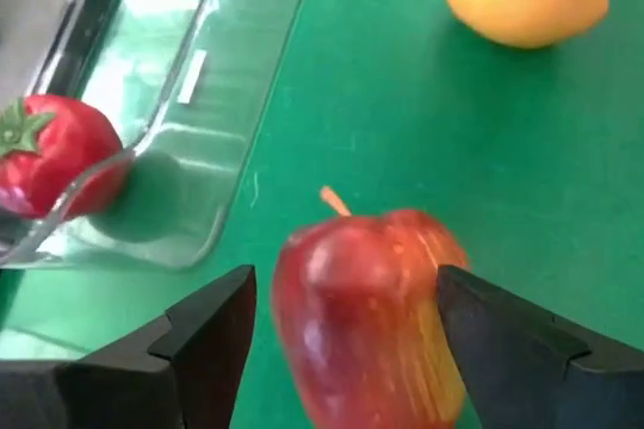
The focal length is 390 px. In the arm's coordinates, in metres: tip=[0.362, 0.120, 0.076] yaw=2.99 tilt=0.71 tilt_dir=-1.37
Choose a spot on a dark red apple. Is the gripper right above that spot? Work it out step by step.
Dark red apple: pixel (357, 319)
Where the gripper would land: (356, 288)
Offset right in the picture ≈ -0.001 m
Offset up in the picture ≈ -0.009 m
Picture right, in the arm's axes = (cos(yaw), sin(yaw)) = (cos(2.99), sin(2.99)) = (-0.989, 0.151)
Picture up, in the arm's axes = (-sin(yaw), cos(yaw)) = (-0.151, -0.989)
Move = offset right * picture right + offset up * picture up = -0.001 * (-0.989, 0.151) + (-0.009) * (-0.151, -0.989) = (0.002, 0.009) m
Target = tip + move = (0.362, 0.120) + (0.002, 0.009) = (0.364, 0.129) m
Length of the move = sqrt(0.002^2 + 0.009^2) = 0.009 m
Lined up (within 0.02 m)? 0.009 < 0.02, so yes
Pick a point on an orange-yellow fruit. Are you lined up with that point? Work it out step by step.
Orange-yellow fruit: pixel (526, 24)
Where the gripper would land: (356, 288)
Offset right in the picture ≈ 0.072 m
Offset up in the picture ≈ 0.116 m
Picture right, in the arm's axes = (cos(yaw), sin(yaw)) = (cos(2.99), sin(2.99)) = (-0.989, 0.151)
Picture up, in the arm's axes = (-sin(yaw), cos(yaw)) = (-0.151, -0.989)
Move = offset right * picture right + offset up * picture up = 0.072 * (-0.989, 0.151) + 0.116 * (-0.151, -0.989) = (-0.089, -0.104) m
Target = tip + move = (0.362, 0.120) + (-0.089, -0.104) = (0.273, 0.016) m
Length of the move = sqrt((-0.089)^2 + (-0.104)^2) = 0.137 m
Lined up (within 0.02 m)? 0.137 >= 0.02, so no
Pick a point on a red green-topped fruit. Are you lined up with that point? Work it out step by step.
Red green-topped fruit: pixel (39, 142)
Where the gripper would land: (356, 288)
Offset right in the picture ≈ -0.154 m
Offset up in the picture ≈ 0.077 m
Picture right, in the arm's axes = (cos(yaw), sin(yaw)) = (cos(2.99), sin(2.99)) = (-0.989, 0.151)
Picture up, in the arm's axes = (-sin(yaw), cos(yaw)) = (-0.151, -0.989)
Move = offset right * picture right + offset up * picture up = -0.154 * (-0.989, 0.151) + 0.077 * (-0.151, -0.989) = (0.141, -0.099) m
Target = tip + move = (0.362, 0.120) + (0.141, -0.099) = (0.503, 0.021) m
Length of the move = sqrt(0.141^2 + (-0.099)^2) = 0.172 m
Lined up (within 0.02 m)? 0.172 >= 0.02, so no
